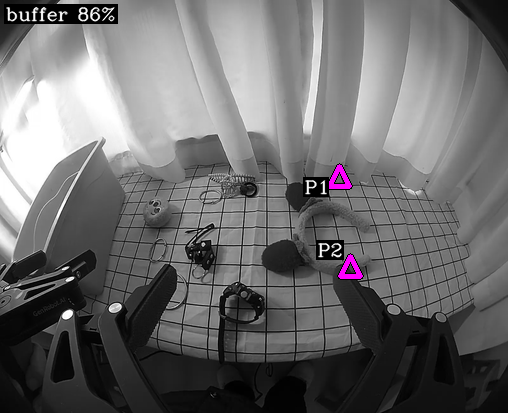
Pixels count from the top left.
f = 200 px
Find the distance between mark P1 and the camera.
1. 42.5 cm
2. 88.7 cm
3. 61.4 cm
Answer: 1
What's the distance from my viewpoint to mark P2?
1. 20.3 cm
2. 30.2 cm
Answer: 2
